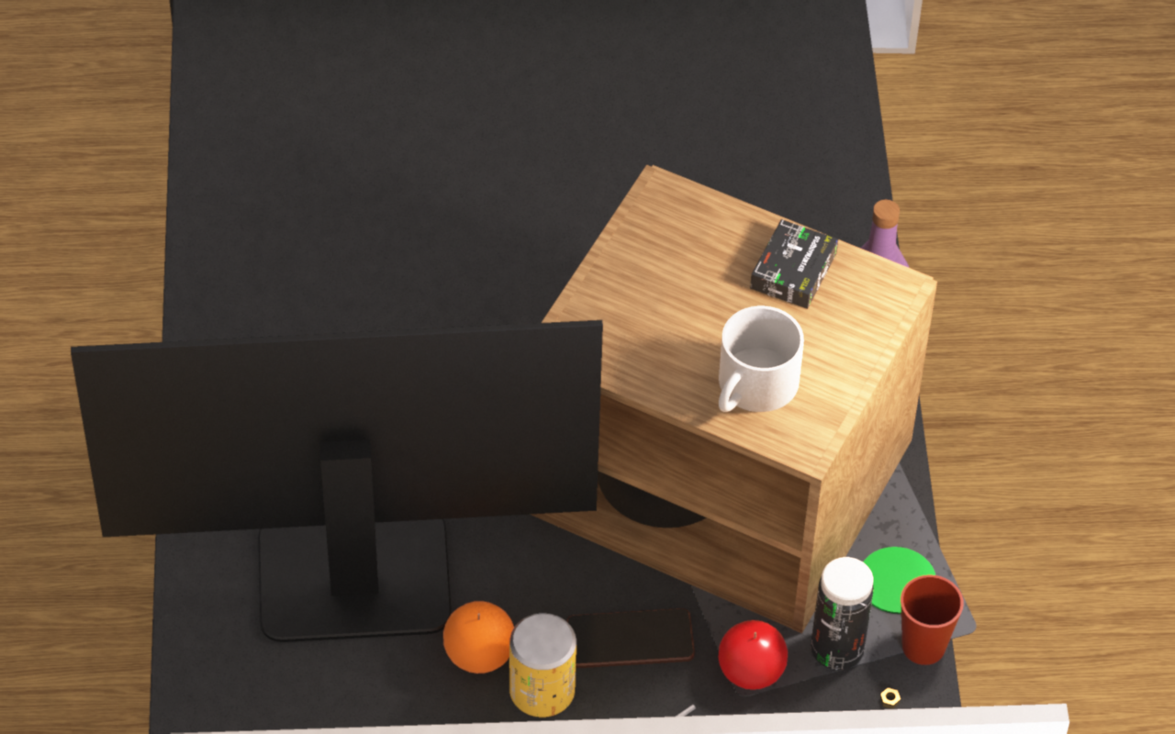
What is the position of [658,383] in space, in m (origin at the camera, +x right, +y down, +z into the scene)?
(0.079, 0.018, 3.714)

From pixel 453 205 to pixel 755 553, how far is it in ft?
2.126

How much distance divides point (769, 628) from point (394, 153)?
885mm

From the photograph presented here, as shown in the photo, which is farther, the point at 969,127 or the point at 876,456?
the point at 969,127

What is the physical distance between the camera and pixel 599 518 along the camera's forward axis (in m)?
3.960

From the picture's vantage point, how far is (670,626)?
3878 mm

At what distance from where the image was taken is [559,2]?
447.7cm

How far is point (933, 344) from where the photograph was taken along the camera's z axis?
5247mm

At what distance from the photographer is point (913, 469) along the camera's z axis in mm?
4028

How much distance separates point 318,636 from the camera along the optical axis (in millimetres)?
3861

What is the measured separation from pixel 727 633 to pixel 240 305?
779mm

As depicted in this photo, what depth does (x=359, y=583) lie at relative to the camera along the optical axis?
3877 millimetres

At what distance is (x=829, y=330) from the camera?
3.762m

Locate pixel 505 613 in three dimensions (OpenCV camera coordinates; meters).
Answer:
(-0.093, 0.280, 3.827)

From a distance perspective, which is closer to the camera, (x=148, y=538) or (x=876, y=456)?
(x=876, y=456)

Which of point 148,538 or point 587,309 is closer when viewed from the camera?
point 587,309

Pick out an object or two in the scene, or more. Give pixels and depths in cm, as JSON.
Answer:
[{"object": "coaster", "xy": [894, 575], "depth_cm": 392.9}, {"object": "box", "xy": [794, 263], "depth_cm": 378.4}]

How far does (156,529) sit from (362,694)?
29.8 centimetres
